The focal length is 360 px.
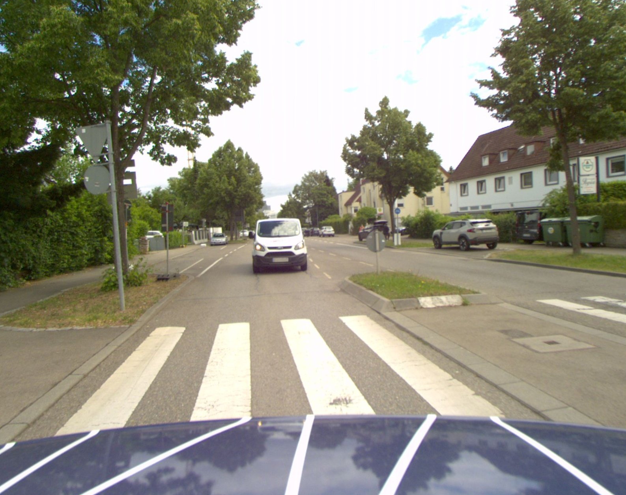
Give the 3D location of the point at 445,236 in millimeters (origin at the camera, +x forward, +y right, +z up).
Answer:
(20148, 7457, 665)

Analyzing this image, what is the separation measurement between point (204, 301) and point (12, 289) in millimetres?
6602

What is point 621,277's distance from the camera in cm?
933

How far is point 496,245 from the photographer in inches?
729

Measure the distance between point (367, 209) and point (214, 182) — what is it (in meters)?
22.2

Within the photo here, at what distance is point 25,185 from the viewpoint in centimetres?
998

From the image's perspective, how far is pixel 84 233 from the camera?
14903mm

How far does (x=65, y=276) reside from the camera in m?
14.1

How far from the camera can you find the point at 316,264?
1564cm

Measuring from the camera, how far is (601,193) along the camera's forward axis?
659 inches

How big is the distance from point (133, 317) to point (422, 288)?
568 centimetres

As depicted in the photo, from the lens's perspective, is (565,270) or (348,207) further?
(348,207)

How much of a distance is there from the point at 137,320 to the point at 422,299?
209 inches

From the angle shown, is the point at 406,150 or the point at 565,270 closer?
the point at 565,270

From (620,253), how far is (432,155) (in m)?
14.5

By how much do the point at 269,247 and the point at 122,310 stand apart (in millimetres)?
5637

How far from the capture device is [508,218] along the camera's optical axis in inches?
873

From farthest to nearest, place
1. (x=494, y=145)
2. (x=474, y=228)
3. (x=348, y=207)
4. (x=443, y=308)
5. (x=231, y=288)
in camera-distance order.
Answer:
(x=348, y=207)
(x=494, y=145)
(x=474, y=228)
(x=231, y=288)
(x=443, y=308)

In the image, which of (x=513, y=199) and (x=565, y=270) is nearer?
(x=565, y=270)

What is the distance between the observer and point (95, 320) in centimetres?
689

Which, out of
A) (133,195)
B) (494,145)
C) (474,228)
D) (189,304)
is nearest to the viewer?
(189,304)

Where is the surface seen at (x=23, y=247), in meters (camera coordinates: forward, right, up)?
(11.00, -8.91, 0.01)

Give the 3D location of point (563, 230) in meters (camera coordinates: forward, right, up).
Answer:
(17.25, 12.02, 0.82)
